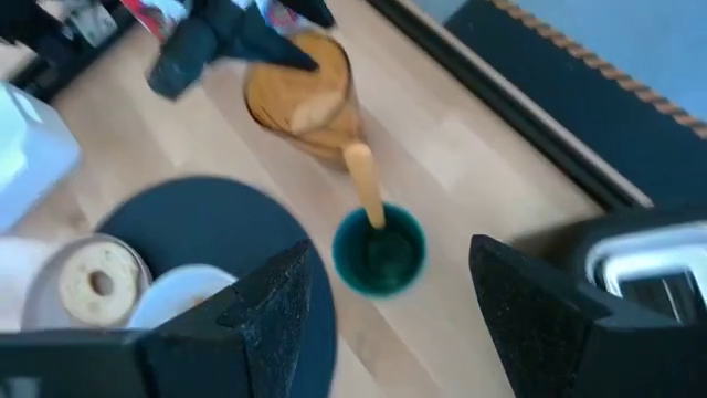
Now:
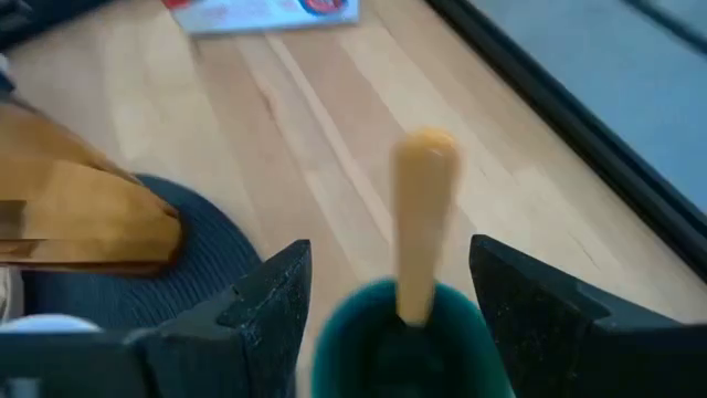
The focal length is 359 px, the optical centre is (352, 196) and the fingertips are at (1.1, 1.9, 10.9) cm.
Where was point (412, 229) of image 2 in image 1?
[366, 188]
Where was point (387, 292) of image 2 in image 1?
[362, 213]
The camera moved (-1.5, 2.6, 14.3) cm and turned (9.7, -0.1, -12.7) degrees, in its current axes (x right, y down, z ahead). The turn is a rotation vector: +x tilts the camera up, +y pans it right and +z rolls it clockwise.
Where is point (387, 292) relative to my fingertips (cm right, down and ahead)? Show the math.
Same point in image 1: (362, 213)
Lens distortion: small
With the camera's turn undone = (362, 213) rotated by (-9.7, 0.1, 12.7) degrees = (352, 276)
Shift in x = 352 - 387 = -35 px
Pixels from centre = 352 - 352 = 0 px
Depth = (focal length * move right - pixels from centre * move ahead) / shift = (359 * (-1.5) - 0 * 14.3) / (-35) = (-538.5 - 0) / (-35) = -538.5 / (-35) = 15.4 cm
Right of the camera = (x - centre x) * depth / focal length = (387 - 352) * 15.4 / 359 = 1.5 cm
Down from the camera = (y - centre y) * depth / focal length = (292 - 196) * 15.4 / 359 = 4.1 cm
Offset = (right, down, depth) - fingertips = (1.5, 4.1, 15.4) - (1.1, 1.9, 10.9) = (0.4, 2.2, 4.5) cm
Between the fingers? no
